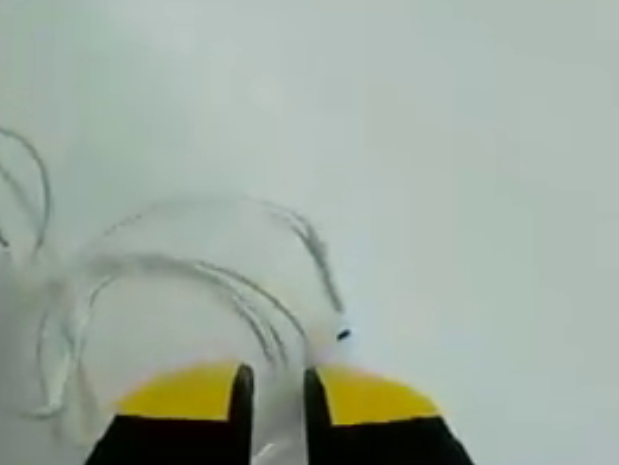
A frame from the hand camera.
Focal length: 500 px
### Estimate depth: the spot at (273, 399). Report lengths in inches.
5.4 in.

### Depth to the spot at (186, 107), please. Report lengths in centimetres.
I'd estimate 20.8 cm.

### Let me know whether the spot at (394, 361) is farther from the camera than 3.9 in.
yes

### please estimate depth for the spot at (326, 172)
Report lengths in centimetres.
The depth is 18.4 cm.

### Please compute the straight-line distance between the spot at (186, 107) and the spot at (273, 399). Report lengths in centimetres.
13.1 cm

